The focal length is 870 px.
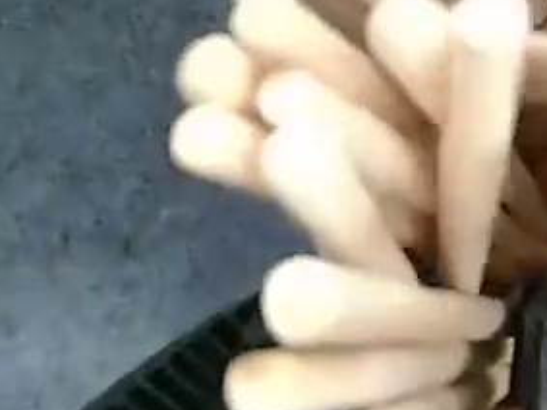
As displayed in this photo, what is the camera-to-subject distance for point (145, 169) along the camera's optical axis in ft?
0.784

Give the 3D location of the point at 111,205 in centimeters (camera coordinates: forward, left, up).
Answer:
(23.9, 4.4, 0.0)

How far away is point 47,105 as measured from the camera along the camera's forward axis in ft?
0.792

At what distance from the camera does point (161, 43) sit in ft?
0.790

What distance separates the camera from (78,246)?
0.239 meters

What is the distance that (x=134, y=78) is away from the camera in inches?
9.47

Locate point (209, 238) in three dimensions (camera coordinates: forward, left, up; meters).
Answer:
(0.237, 0.017, -0.009)

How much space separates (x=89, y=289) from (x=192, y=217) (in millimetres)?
33

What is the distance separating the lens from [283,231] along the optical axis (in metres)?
0.236

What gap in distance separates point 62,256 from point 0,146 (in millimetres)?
34

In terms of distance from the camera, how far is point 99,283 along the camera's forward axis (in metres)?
0.238

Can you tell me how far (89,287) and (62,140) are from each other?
1.59 inches

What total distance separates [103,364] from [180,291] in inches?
1.10

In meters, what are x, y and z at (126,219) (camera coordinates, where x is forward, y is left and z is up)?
(0.238, 0.040, -0.004)

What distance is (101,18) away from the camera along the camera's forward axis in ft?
0.794

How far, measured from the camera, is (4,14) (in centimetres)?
24.3
